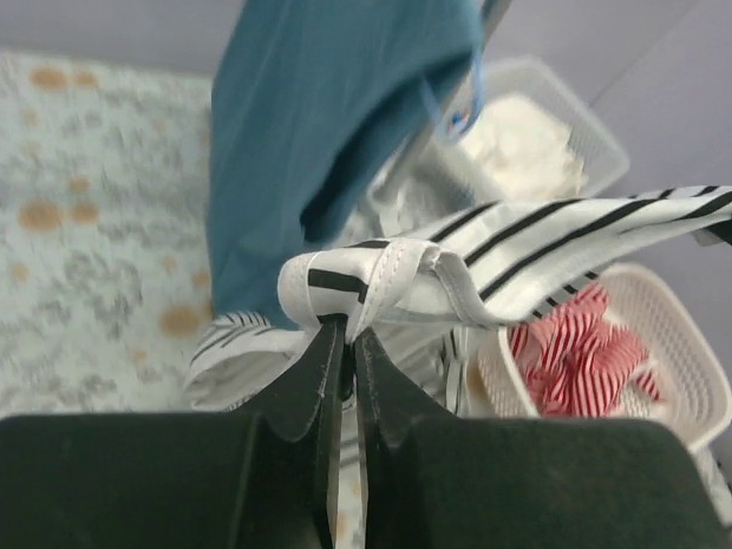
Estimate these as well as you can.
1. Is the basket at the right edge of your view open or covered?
Open at the top
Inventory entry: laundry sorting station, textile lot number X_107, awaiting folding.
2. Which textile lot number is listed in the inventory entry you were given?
The listed textile lot number is X_107.
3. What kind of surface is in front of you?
A pale surface with a floral pattern
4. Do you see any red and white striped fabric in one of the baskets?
Yes, there is red and white striped fabric in the basket on the right.
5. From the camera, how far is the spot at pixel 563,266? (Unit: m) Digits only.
0.204
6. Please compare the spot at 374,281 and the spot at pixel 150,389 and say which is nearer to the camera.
spot at 374,281
